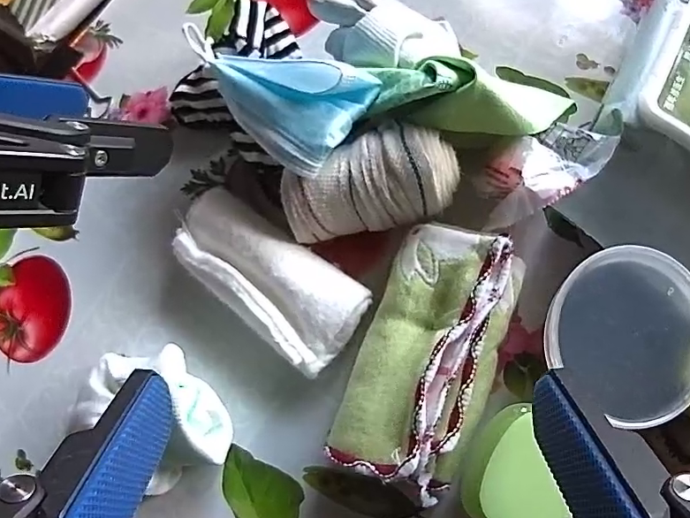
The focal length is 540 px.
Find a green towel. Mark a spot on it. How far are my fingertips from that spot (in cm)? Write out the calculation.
Where the fingertips would meet: pixel (351, 379), depth ≈ 12.9 cm
Green towel: pixel (420, 363), depth ≈ 21.4 cm
Ahead = object depth - fingertip depth = 21.4 - 12.9 = 8.5 cm
Right of the fingertips ≈ 2.8 cm
Down from the fingertips ≈ 1.8 cm
Straight-line distance = √(ahead² + right² + down²) = √(8.5² + 2.8² + 1.8²) = 9.1 cm
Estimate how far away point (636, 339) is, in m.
0.181
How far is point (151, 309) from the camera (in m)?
0.278
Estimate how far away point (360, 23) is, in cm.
25.7
